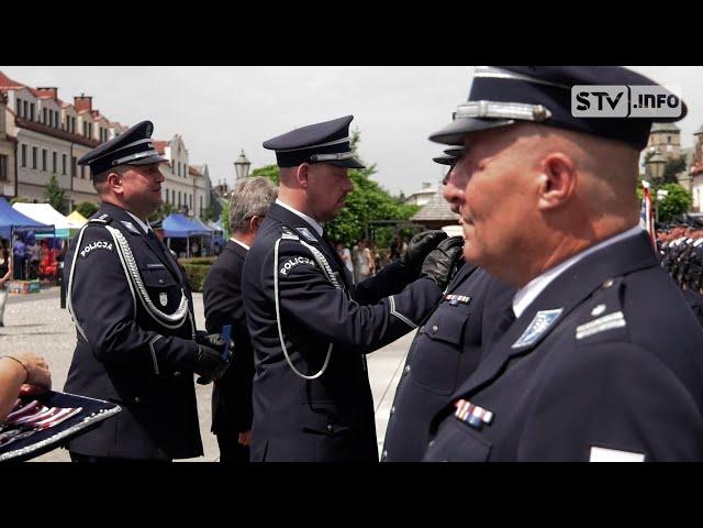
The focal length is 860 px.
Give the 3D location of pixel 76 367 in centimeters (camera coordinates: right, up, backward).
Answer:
(-109, -41, -341)

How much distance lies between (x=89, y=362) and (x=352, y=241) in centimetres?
2408

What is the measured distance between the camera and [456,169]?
5.21 feet

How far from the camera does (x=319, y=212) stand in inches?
132

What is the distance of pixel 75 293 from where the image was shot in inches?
132

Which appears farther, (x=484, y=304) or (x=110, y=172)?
(x=110, y=172)

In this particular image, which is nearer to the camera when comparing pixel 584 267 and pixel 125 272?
pixel 584 267

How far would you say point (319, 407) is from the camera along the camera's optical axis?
309 centimetres

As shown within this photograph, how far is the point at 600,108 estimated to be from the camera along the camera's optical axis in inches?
55.5

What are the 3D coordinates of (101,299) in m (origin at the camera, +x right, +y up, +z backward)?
(-0.94, -0.13, -3.25)

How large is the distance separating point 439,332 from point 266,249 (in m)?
0.75

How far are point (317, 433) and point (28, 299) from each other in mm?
21397

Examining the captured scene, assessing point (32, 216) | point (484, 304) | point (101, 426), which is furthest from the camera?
point (32, 216)

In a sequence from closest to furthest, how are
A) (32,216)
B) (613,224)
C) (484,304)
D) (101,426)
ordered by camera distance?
(613,224)
(484,304)
(101,426)
(32,216)

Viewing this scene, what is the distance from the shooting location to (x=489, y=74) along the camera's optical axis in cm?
157

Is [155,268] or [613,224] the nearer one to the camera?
[613,224]

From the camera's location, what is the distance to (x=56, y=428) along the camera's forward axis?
2674 millimetres

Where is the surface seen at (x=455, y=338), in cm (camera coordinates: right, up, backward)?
(33, -24, -278)

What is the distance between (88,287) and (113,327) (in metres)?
0.22

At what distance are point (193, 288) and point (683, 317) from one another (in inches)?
909

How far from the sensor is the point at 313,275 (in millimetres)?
3041

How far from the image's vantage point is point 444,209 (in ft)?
21.3

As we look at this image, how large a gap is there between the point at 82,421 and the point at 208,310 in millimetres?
1687
